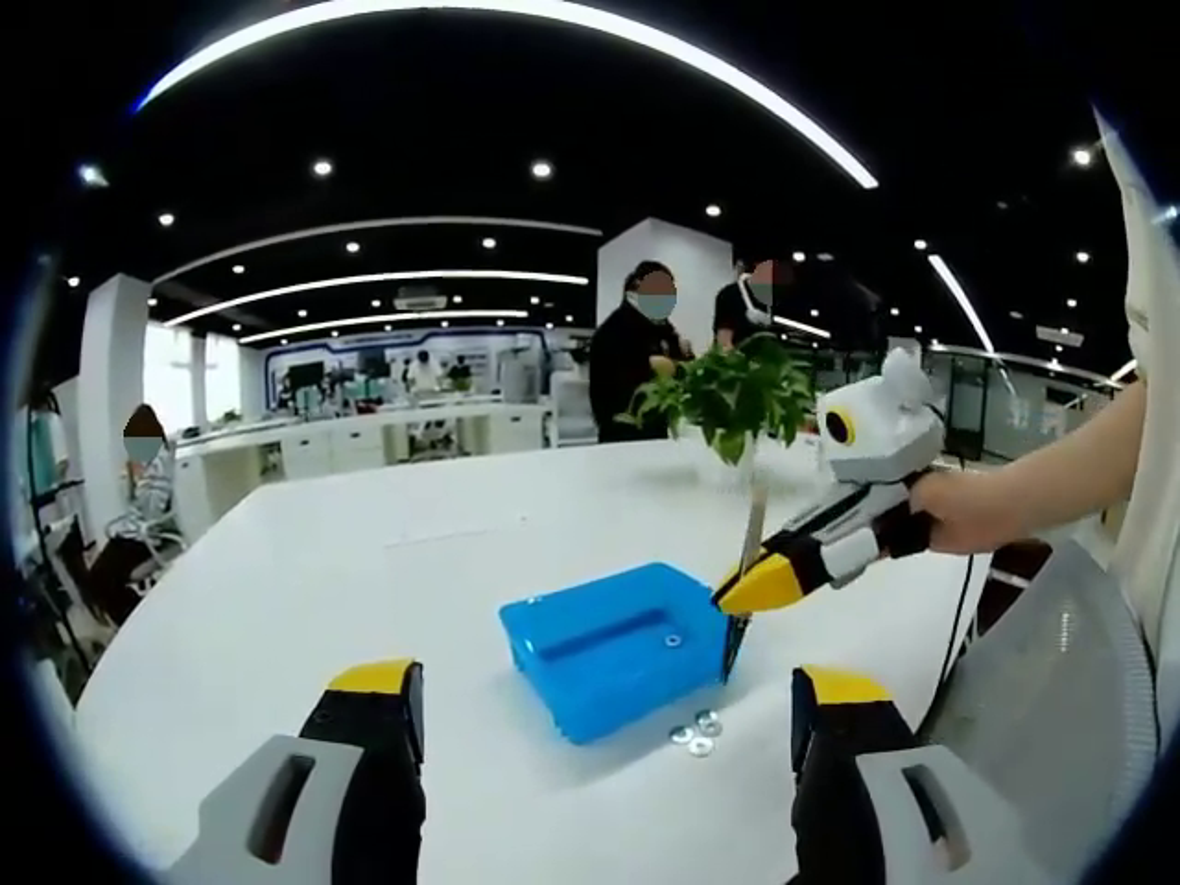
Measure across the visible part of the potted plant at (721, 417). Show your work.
Physical span ≈ 23.8 cm
Endpoints: (699, 355), (738, 465)
Apparent span = sqrt((738 - 699)^2 + (465 - 355)^2) = 117 px
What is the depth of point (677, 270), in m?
3.02
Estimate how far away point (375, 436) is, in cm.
227.6
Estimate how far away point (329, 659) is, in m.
0.26
